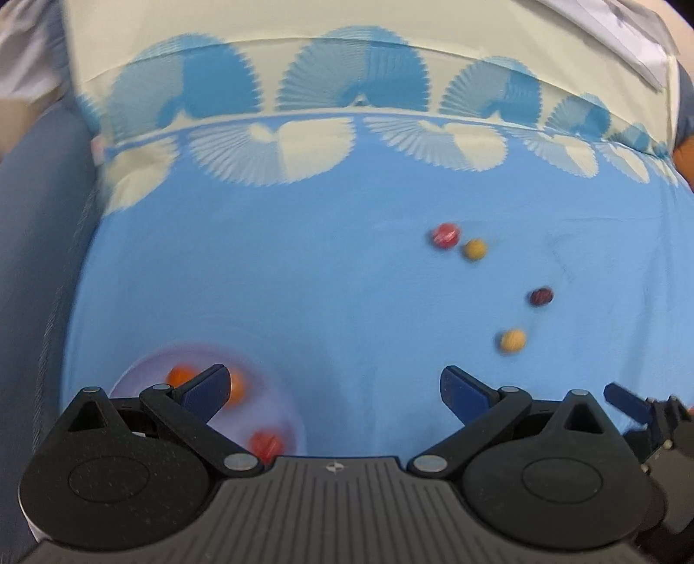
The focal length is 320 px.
Q1. what is distance of the spot at pixel (143,465) to the camera
Give it in meters. Number only.
A1. 0.051

Q2. Distance of the spot at pixel (157,368) relative to the spot at pixel (70,201)? Give it in meters. Number only.
A2. 0.281

Q3. Find the distance between the spot at pixel (262,86) and the camera. Give it in meters. Number only.
A3. 0.433

Q4. please estimate depth for the spot at pixel (157,368)
Give it in meters. Number only.
A4. 0.269

Q5. From the camera, how far is the spot at pixel (348,556)? Give it in meters. Number only.
A5. 0.037

Q6. Estimate how far from the lens the spot at pixel (70,201) is. Give it in meters. Number only.
A6. 0.316

Q7. How far away from the viewer does the spot at pixel (95,490) sit? Give it in meters. Number only.
A7. 0.040

